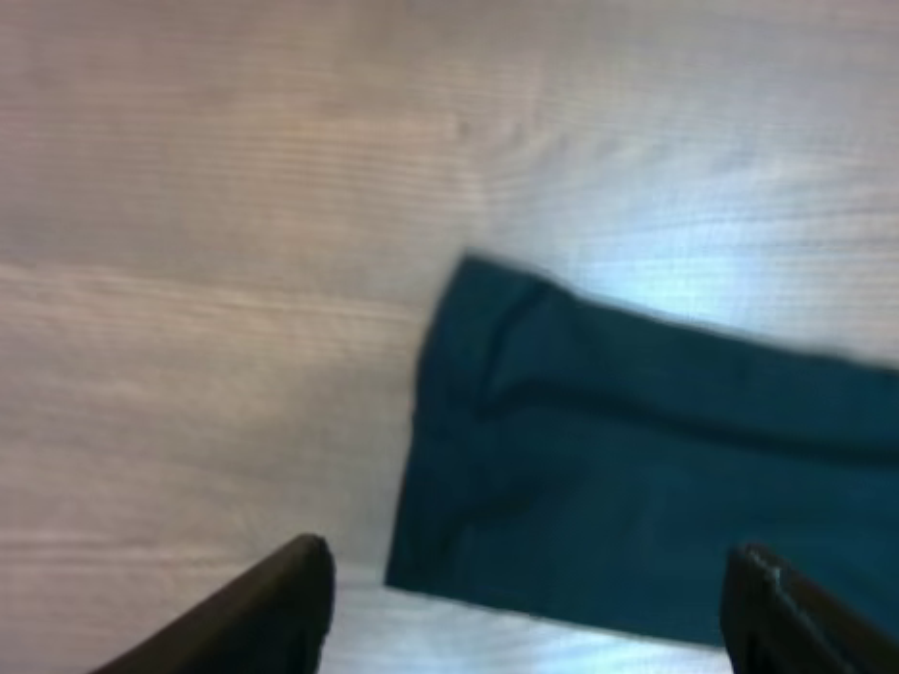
What's the depth to the black fabric at (634, 441) (cm)? Roughly is fine.
39

distance left right from fingers to the black fabric at (634, 441) (cm)? Roughly is fine.
right 7

